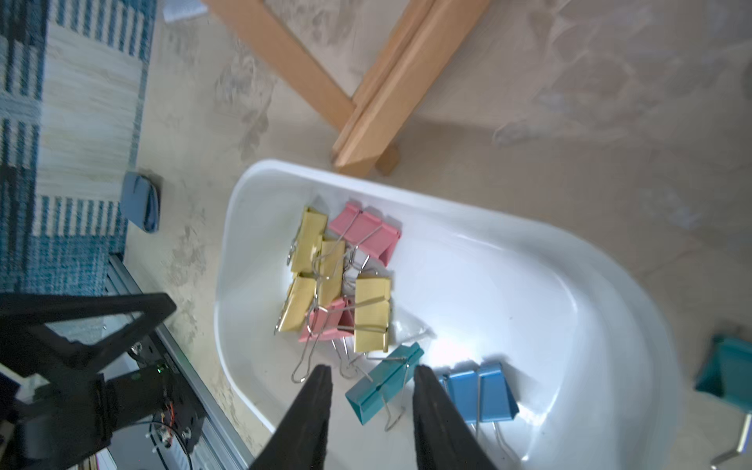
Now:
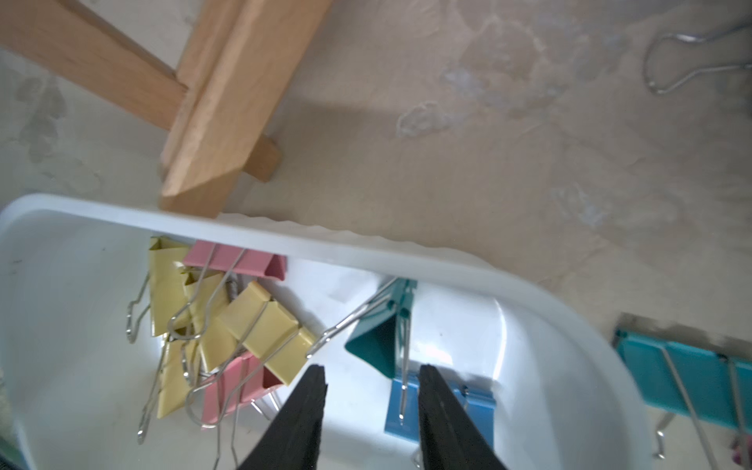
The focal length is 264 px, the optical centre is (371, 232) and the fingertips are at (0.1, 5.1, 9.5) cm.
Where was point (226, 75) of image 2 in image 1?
[387, 94]
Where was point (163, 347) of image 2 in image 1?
[294, 280]
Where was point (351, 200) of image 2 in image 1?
[449, 193]
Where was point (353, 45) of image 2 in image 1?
[465, 78]
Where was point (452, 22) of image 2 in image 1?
[548, 57]
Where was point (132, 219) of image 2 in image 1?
[319, 176]
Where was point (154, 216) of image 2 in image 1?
[332, 176]
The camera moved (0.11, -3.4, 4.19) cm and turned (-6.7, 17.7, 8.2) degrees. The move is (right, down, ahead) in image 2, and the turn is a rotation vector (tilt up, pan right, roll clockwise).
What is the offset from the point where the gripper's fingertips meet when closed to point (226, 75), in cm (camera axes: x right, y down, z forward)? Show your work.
Match in image 1: (387, 94)
Lens distortion: small
Without the rotation = (387, 94) rotated by (6.7, -17.7, -8.2) degrees = (277, 50)
Parallax in x = 277 - 226 = 51 px
Pixels from centre = 277 - 371 = -94 px
Depth = (focal length * move right - pixels from centre * move ahead) / parallax = (264 * 0.11 - (-94) * 4.19) / 51 = (29.04 - (-393.86)) / 51 = 422.9 / 51 = 8.3 cm
Right of the camera: about -4.5 cm
Down from the camera: about -4.6 cm
Offset = (right, down, depth) - fingertips = (-4.5, -4.6, 8.3) - (0.1, 5.1, 9.5) = (-4.6, -9.7, -1.2) cm
Between the fingers? no
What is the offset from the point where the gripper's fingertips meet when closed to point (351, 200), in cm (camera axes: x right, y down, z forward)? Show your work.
Match in image 1: (449, 193)
Lens distortion: small
Without the rotation = (449, 193) rotated by (6.7, -17.7, -8.2) degrees = (358, 158)
Parallax in y = 158 - 200 = -42 px
Pixels from centre = 158 - 232 = -74 px
Depth = (focal length * move down - pixels from centre * move ahead) / parallax = (264 * (-3.4) - (-74) * 4.19) / (-42) = (-897.6 - (-310.06)) / (-42) = -587.54 / (-42) = 14.0 cm
Right of the camera = (x - centre x) * depth / focal length = (351 - 371) * 14.0 / 264 = -1.1 cm
Down from the camera = (y - centre y) * depth / focal length = (200 - 232) * 14.0 / 264 = -1.7 cm
Offset = (right, down, depth) - fingertips = (-1.1, -1.7, 14.0) - (0.1, 5.1, 9.5) = (-1.2, -6.8, 4.5) cm
Between the fingers? no
